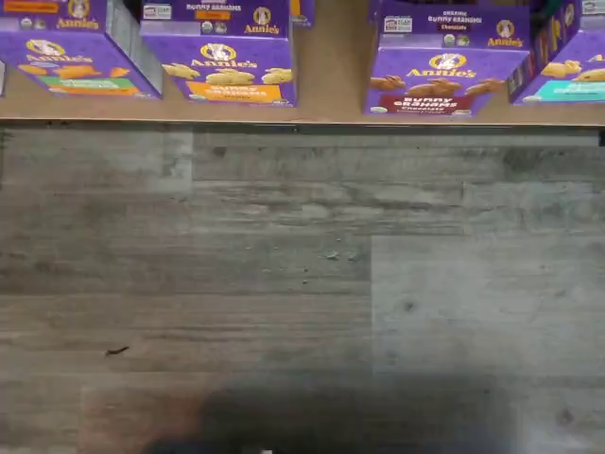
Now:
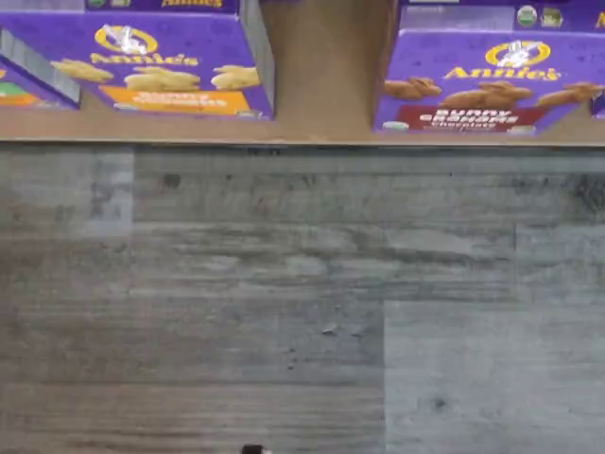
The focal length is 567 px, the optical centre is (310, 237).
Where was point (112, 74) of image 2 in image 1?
[199, 73]
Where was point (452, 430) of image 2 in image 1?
[418, 325]
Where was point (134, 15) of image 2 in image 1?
[227, 38]
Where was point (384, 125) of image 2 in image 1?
[371, 109]
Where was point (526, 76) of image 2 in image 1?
[455, 74]
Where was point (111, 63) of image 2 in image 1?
[202, 66]
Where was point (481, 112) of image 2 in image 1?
[432, 99]
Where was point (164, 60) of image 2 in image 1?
[236, 64]
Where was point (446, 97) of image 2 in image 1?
[409, 89]
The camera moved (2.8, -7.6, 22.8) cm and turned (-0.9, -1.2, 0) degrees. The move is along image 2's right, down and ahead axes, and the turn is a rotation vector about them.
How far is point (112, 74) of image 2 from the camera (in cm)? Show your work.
In image 1: (199, 73)
Lens distortion: small
Without the rotation = (199, 73) rotated by (0.9, 1.2, 0) degrees = (211, 64)
Disparity in x = 211 − 112 = 99 px
Pixels from centre = 211 − 310 = -99 px
Depth = (focal length × move right − pixels from centre × move ahead) ÷ disparity = (567 × 2.8 − (-99) × 22.8) ÷ 99 = (1587.6 − (-2257.2)) ÷ 99 = 3844.8 ÷ 99 = 38.8 cm
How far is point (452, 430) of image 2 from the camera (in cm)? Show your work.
In image 1: (418, 325)
Lens distortion: small
Without the rotation = (418, 325) rotated by (0.9, 1.2, 0) degrees = (430, 316)
Disparity in y = 316 − 430 = -114 px
Pixels from centre = 316 − 237 = 79 px
Depth = (focal length × move down − pixels from centre × move ahead) ÷ disparity = (567 × (-7.6) − 79 × 22.8) ÷ (-114) = (-4309.2 − 1801.2) ÷ (-114) = -6110.4 ÷ (-114) = 53.6 cm
